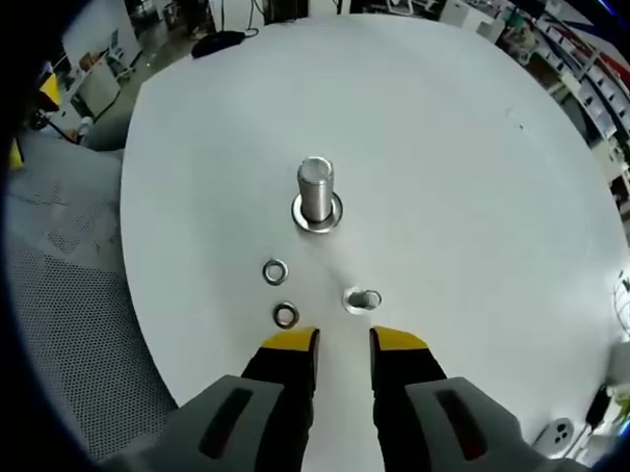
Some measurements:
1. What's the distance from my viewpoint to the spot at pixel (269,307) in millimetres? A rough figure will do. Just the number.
154
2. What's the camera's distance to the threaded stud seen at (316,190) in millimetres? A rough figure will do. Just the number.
117
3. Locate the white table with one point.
(465,169)
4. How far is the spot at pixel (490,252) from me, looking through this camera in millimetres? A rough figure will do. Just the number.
161
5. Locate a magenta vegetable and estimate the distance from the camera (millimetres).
Not in this picture
